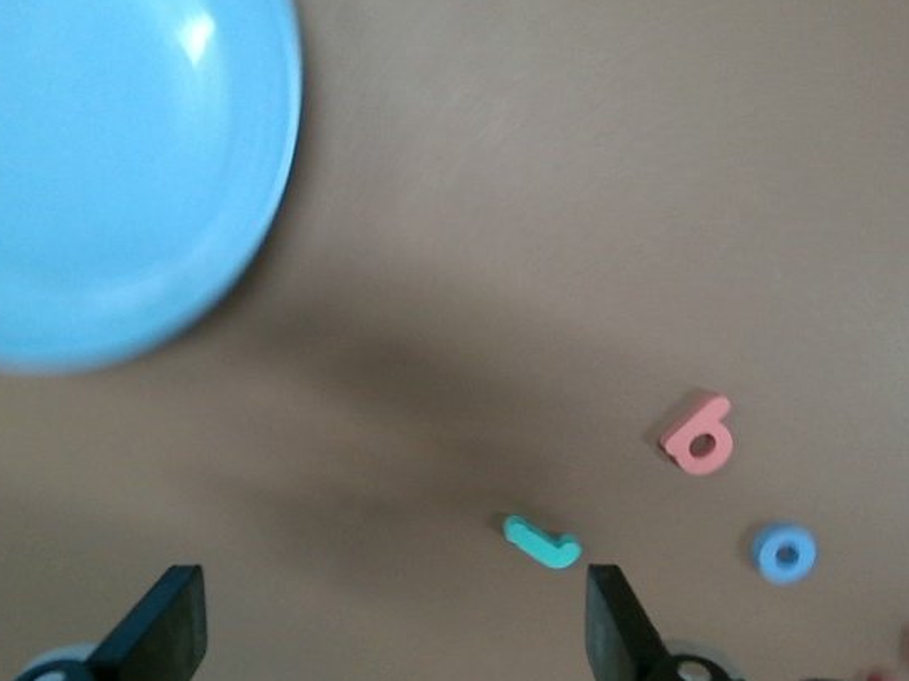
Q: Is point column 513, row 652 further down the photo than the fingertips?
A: yes
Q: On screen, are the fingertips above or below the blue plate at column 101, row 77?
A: below
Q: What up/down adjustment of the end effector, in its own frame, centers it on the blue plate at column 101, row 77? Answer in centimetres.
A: up: 14.8
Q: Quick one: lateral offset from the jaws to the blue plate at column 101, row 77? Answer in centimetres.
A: left: 11.0
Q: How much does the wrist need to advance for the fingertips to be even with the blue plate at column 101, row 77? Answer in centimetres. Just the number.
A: 7.8
